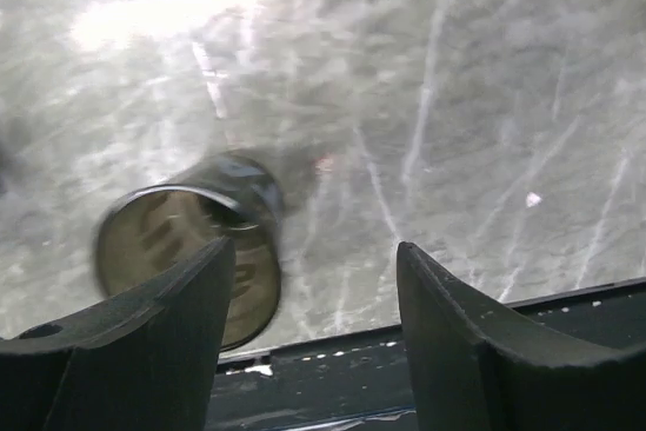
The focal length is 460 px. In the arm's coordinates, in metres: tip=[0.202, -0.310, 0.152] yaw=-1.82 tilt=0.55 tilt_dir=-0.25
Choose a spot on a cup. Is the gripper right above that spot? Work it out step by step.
Cup: at (228, 197)
Spot straight below the gripper: (324, 148)
Error right in the picture ≈ -0.039 m
Error up in the picture ≈ -0.002 m
Picture right, in the arm's axes = (cos(yaw), sin(yaw)) = (cos(-1.82), sin(-1.82)) = (-0.247, -0.969)
Picture up, in the arm's axes = (-sin(yaw), cos(yaw)) = (0.969, -0.247)
Move = error right * picture right + error up * picture up = -0.039 * (-0.247, -0.969) + (-0.002) * (0.969, -0.247) = (0.008, 0.038) m
Goal = tip + move = (0.202, -0.310) + (0.008, 0.038) = (0.210, -0.272) m
Distance to move = sqrt(0.008^2 + 0.038^2) = 0.039 m
Lined up (within 0.02 m)? 0.039 >= 0.02, so no
